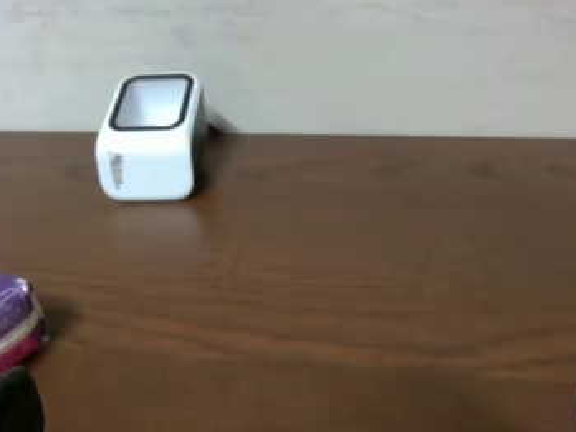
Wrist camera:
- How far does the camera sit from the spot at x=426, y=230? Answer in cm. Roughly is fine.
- About 44 cm
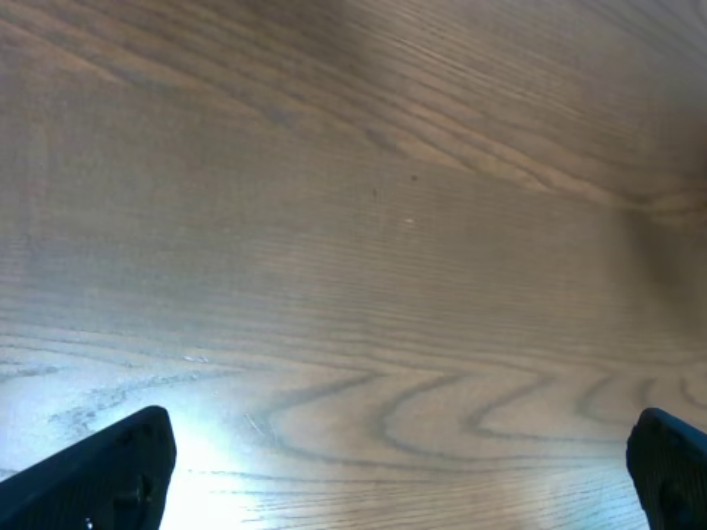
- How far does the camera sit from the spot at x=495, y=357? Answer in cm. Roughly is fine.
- About 43 cm
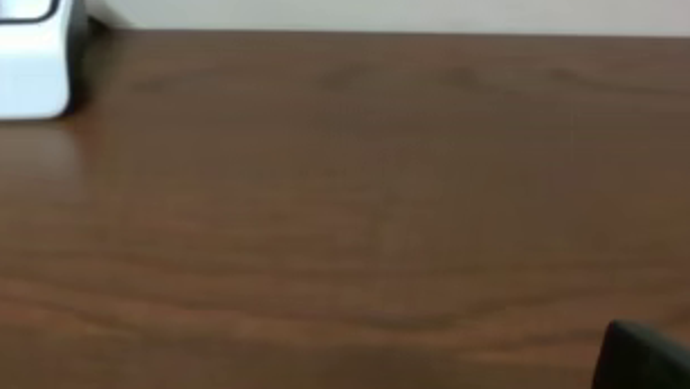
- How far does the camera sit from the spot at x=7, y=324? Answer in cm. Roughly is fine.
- About 32 cm
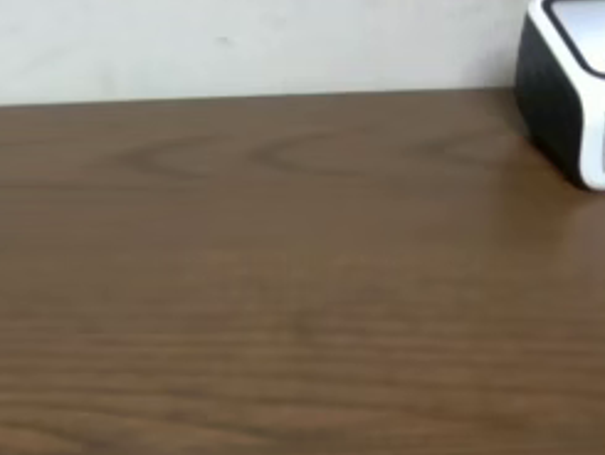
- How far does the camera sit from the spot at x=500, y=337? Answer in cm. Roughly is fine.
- About 38 cm
